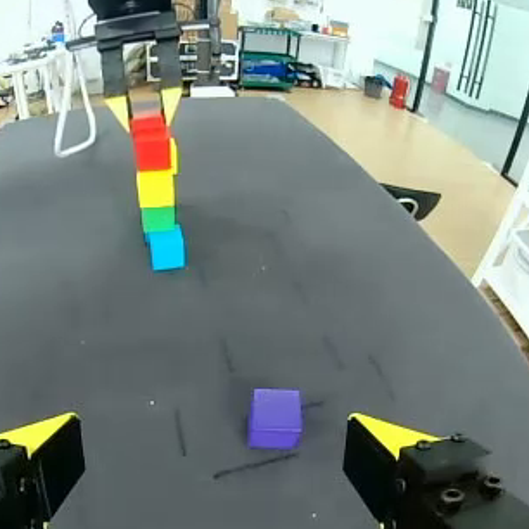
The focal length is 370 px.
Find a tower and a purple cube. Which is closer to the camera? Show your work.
Tower: at (159, 194), depth ≈ 30.8 cm
Purple cube: at (275, 419), depth ≈ 20.8 cm
Depths: 20.8 < 30.8
Answer: purple cube
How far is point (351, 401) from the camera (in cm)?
24.9
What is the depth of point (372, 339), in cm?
29.1
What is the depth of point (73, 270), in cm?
33.8
